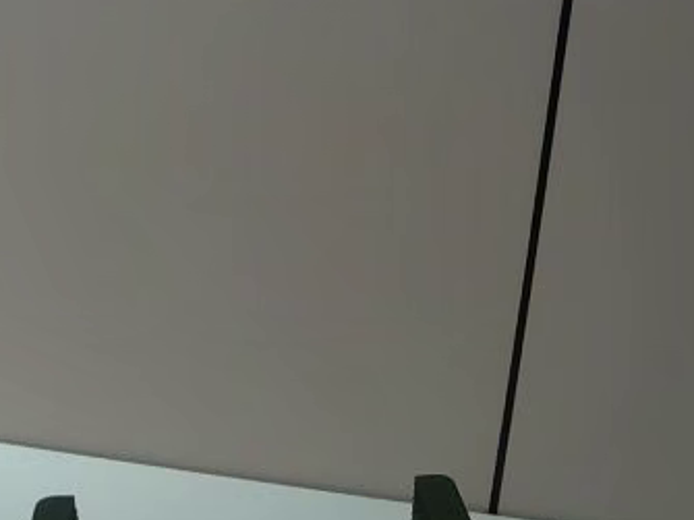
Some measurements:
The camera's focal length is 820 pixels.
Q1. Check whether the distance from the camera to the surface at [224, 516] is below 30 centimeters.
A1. Nope

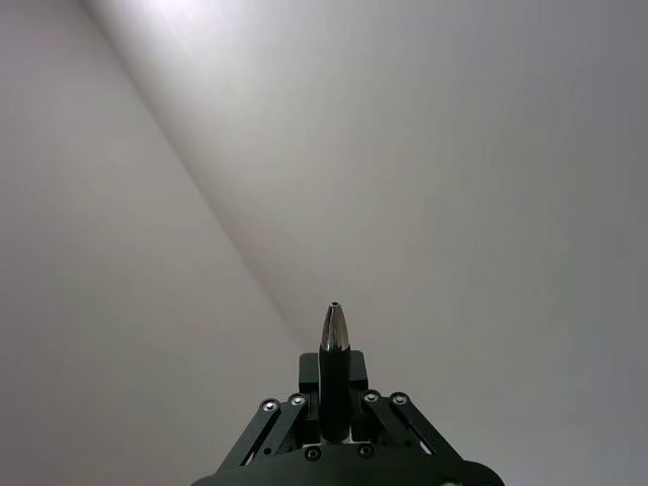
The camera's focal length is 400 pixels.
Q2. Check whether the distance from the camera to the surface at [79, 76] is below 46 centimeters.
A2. Nope

